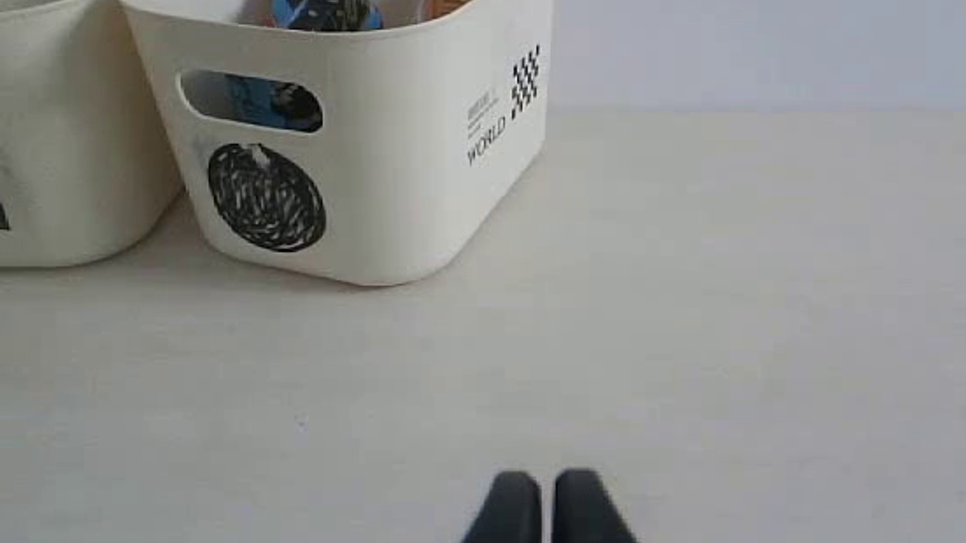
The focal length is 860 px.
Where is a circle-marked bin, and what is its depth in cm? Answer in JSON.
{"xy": [372, 200], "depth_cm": 42.9}
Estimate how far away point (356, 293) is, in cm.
46.6
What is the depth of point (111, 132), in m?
0.46
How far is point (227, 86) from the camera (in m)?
0.47
